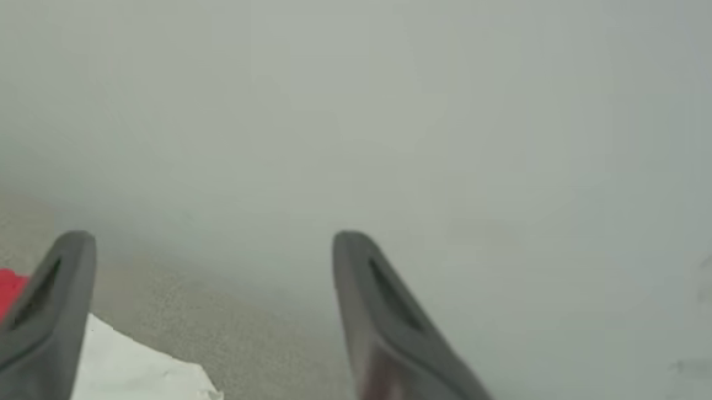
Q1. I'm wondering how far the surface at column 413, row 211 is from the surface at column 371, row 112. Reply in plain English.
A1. A straight line from the surface at column 371, row 112 to the surface at column 413, row 211 would be 96 mm long.

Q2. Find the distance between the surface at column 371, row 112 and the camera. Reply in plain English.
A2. The camera's distance to the surface at column 371, row 112 comes out to 512 mm.

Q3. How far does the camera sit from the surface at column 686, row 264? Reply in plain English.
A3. Seen from the camera, the surface at column 686, row 264 lies at a depth of 544 mm.

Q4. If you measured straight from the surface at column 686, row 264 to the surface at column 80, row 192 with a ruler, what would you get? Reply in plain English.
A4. distance from the surface at column 686, row 264 to the surface at column 80, row 192 is roughly 538 mm

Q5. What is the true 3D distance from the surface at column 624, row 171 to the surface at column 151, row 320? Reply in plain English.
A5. From the surface at column 624, row 171 to the surface at column 151, row 320 it is 374 mm.

